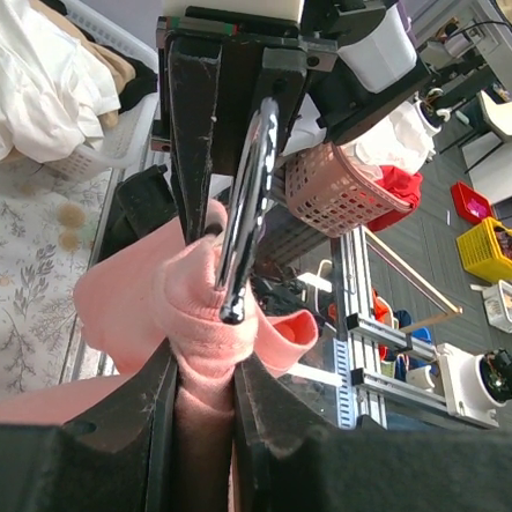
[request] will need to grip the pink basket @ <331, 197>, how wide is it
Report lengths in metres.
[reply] about 0.20 m
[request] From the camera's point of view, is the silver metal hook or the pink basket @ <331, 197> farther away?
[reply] the pink basket
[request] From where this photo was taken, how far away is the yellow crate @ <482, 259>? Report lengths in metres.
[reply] about 3.21 m
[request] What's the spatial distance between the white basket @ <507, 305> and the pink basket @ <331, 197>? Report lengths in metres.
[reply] about 3.21 m
